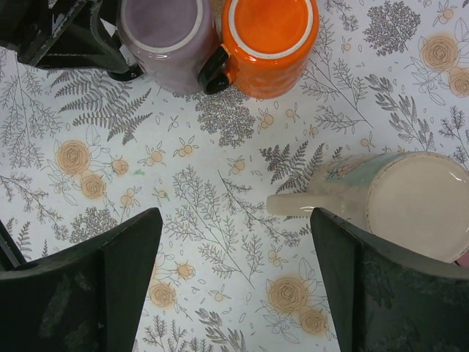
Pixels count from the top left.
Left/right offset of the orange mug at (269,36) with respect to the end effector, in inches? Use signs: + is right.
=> +1.1
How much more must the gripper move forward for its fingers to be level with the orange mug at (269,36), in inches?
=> 6.4
